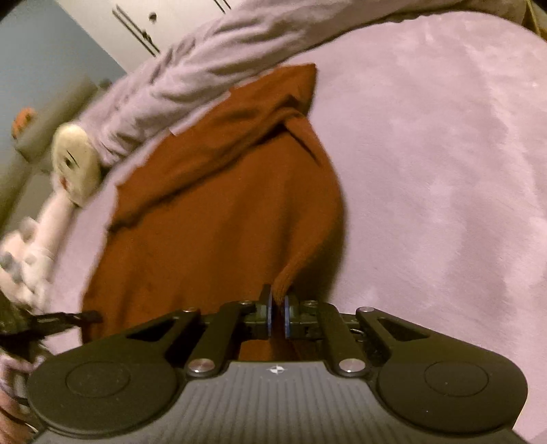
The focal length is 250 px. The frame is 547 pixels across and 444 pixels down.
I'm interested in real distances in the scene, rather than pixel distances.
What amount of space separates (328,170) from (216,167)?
0.533ft

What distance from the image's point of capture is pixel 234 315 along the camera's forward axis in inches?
3.39

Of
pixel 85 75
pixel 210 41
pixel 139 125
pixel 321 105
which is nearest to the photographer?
pixel 321 105

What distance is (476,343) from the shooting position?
0.100 m

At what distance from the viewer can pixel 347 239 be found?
174mm

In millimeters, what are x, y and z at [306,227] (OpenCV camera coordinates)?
(22, -3, 194)

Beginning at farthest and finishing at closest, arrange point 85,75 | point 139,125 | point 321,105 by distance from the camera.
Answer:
point 85,75
point 139,125
point 321,105

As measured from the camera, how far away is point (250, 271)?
0.188m

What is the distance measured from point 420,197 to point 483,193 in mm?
49

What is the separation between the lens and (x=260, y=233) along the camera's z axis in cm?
21.0

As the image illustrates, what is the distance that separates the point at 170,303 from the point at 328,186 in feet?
0.570

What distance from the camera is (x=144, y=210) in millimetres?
359

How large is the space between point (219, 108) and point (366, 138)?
31.9cm

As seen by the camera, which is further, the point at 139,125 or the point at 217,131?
the point at 139,125

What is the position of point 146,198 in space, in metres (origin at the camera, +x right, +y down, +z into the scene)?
(-0.201, -0.050, 0.353)

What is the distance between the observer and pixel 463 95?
0.575 feet

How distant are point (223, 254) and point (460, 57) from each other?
0.374m

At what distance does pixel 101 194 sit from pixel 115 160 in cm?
11.7

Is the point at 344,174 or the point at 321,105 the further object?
the point at 321,105

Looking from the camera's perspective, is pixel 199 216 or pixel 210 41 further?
pixel 210 41

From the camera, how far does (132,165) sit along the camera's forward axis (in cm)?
60.6

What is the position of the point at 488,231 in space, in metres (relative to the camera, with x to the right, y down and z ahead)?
(0.132, 0.000, 0.119)

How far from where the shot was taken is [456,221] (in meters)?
0.135
